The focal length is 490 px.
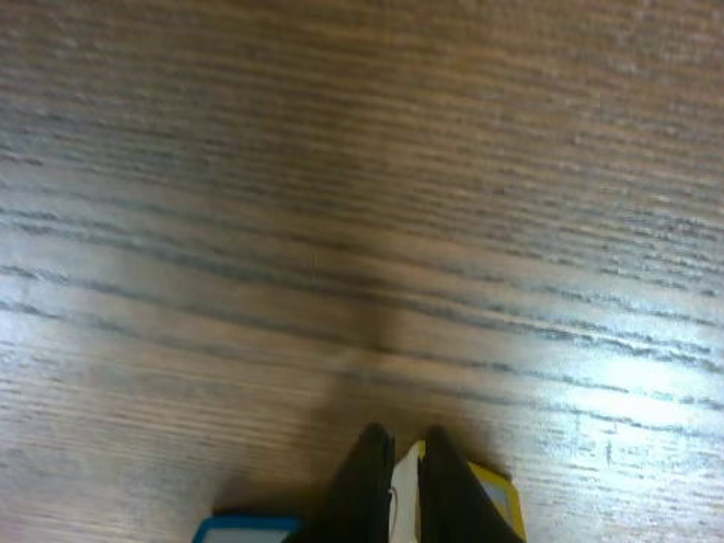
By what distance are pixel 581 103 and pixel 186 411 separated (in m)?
0.11

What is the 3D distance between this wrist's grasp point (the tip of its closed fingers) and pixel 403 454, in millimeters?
29

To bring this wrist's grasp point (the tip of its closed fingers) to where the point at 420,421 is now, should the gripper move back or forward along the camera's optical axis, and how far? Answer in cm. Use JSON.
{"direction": "forward", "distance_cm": 2.2}

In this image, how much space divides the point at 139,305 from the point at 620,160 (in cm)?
10.4

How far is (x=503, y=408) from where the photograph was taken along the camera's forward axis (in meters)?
0.11

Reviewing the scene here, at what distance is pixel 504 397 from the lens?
111 mm

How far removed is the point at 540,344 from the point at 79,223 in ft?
0.33

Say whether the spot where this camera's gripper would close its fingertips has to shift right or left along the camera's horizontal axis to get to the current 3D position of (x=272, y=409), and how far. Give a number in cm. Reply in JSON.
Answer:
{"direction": "left", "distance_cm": 2.9}

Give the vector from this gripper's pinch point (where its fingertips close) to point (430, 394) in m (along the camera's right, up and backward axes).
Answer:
(0.008, 0.006, -0.019)

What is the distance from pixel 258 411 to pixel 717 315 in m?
0.10

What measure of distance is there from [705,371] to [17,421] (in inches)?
6.53

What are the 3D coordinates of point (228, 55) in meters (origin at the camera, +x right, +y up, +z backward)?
(-0.023, 0.038, -0.088)

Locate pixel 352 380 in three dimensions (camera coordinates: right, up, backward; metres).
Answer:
(-0.002, -0.025, -0.114)

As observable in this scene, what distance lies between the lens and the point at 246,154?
0.312 ft

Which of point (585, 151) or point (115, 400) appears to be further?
point (115, 400)

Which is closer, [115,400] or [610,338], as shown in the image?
[610,338]

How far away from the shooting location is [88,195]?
102mm

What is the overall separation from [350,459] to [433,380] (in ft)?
0.13

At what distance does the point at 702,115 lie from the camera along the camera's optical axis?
0.08 metres

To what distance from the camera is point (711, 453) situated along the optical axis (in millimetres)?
111

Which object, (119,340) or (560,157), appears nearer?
(560,157)

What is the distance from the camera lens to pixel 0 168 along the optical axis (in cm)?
10.2

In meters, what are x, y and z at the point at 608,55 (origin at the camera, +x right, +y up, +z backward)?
(0.043, 0.037, -0.080)

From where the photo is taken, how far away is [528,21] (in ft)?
0.26

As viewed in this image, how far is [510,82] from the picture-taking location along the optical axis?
0.08 m
